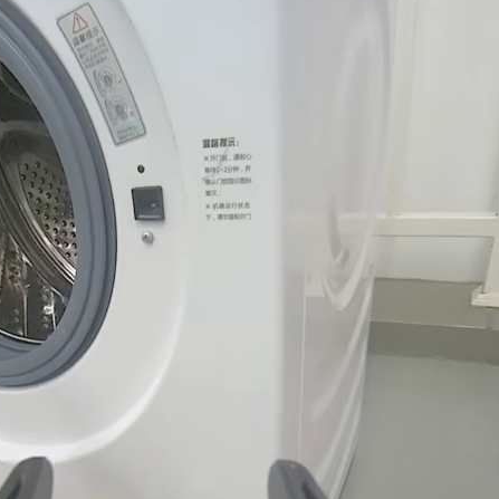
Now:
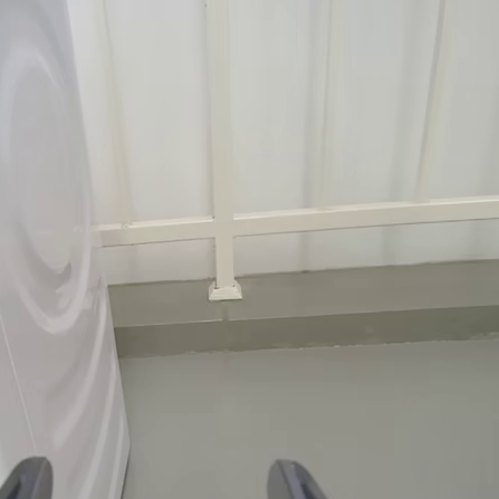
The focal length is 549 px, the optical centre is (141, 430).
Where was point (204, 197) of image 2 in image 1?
[488, 191]
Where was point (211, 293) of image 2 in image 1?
[475, 297]
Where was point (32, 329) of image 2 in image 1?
[321, 300]
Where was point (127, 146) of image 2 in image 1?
[410, 132]
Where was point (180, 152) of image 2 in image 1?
[470, 141]
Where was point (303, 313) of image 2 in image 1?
out of view
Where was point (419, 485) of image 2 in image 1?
out of view
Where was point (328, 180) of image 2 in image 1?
out of view
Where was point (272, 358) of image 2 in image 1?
out of view
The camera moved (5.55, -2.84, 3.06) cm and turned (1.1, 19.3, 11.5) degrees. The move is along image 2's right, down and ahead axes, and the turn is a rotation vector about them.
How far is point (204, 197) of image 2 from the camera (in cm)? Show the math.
In image 1: (488, 191)
Lens distortion: too large to triangulate
Depth ≈ 117.5 cm
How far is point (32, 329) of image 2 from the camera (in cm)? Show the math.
In image 1: (321, 300)
Lens distortion: small
With the camera's turn undone = (321, 300) rotated by (-1.1, -19.3, -11.5) degrees = (104, 303)
Disparity in x = 104 - 32 = 72 px
Pixels from centre = 104 - 141 = -37 px
Depth = (focal length × move right - pixels from centre × move ahead) / disparity = (549 × 5.55 - (-37) × 3.06) / 72 = (3046.95 - (-113.22)) / 72 = 3160.17 / 72 = 43.9 cm
